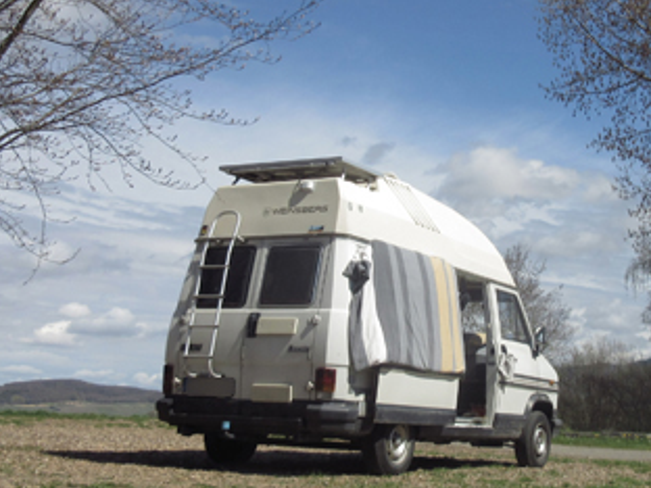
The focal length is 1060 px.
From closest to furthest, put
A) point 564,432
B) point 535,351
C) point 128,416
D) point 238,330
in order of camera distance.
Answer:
point 238,330 < point 535,351 < point 564,432 < point 128,416

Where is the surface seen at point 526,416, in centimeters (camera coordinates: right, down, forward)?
(261, 224, 1355)

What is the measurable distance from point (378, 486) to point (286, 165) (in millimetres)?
3597

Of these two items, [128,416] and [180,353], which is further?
[128,416]

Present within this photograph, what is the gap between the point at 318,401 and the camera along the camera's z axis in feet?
35.1

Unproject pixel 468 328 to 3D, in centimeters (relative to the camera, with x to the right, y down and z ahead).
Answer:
(185, 110, 1360)

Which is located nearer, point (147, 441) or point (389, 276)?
point (389, 276)

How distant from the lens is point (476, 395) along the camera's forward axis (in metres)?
13.0

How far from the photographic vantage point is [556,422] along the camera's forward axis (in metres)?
14.3

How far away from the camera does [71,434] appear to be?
54.9 feet

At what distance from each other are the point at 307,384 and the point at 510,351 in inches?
142

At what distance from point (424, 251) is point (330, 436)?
2.60 metres

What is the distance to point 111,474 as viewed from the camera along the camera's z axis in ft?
34.2

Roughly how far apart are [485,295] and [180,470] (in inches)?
176

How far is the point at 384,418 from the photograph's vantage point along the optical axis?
11148mm

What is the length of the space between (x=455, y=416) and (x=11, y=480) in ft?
17.6

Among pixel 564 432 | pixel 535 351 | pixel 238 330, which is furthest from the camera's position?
pixel 564 432

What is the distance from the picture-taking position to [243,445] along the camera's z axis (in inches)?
488

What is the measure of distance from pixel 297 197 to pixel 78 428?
9.00m

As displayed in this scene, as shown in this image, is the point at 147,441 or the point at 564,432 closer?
the point at 147,441

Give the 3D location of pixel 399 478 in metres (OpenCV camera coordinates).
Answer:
(0.80, 2.49, 11.28)

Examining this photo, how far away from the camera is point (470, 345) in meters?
13.4

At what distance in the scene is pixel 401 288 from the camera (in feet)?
38.1
